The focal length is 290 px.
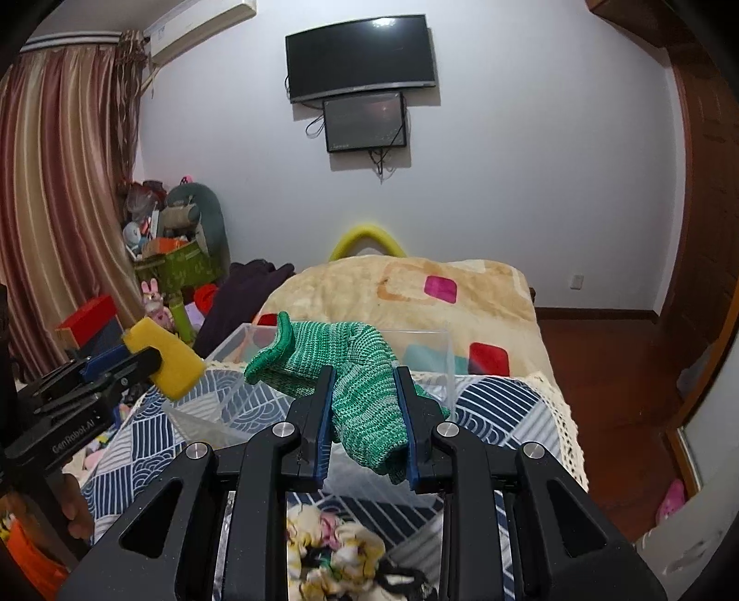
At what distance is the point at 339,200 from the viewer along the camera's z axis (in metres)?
1.451

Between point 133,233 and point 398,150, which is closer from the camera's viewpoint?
point 398,150

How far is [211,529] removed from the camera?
0.048 m

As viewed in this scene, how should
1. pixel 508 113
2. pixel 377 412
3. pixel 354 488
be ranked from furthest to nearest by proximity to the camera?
pixel 508 113 > pixel 354 488 > pixel 377 412

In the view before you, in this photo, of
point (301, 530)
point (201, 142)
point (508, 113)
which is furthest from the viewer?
point (201, 142)

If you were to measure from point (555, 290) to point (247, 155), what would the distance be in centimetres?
198.0

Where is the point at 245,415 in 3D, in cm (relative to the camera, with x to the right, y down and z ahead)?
(-13.5, 12.7, 29.9)

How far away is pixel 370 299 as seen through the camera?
678 millimetres

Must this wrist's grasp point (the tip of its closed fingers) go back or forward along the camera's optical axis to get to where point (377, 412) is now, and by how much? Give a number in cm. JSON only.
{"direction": "back", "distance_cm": 3.8}

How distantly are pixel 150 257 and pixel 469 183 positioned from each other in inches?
69.15

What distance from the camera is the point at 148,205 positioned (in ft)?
4.692

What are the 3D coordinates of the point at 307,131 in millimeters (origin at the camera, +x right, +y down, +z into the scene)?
(-283, -920, 1285)

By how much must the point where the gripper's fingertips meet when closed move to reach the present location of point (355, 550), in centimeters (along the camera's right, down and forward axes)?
(-0.5, 12.0, 0.5)

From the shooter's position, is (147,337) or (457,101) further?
(457,101)

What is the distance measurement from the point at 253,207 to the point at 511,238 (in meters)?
1.481

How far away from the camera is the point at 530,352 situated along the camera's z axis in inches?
20.88

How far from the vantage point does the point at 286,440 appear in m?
0.072

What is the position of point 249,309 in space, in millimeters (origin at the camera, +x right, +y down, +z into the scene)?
(-312, 6, 758)

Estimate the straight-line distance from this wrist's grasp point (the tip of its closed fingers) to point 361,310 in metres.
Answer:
0.529

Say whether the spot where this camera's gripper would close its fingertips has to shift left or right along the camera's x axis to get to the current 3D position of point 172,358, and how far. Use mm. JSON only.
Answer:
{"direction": "left", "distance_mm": 140}

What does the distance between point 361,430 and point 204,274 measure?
176.4 cm

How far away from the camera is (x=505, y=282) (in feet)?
2.325

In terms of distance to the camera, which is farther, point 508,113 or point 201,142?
point 201,142

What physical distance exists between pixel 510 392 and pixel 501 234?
133.1cm

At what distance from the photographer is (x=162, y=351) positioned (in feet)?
0.566

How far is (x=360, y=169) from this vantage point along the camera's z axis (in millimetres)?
1346

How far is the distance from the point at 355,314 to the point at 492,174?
1.111 meters
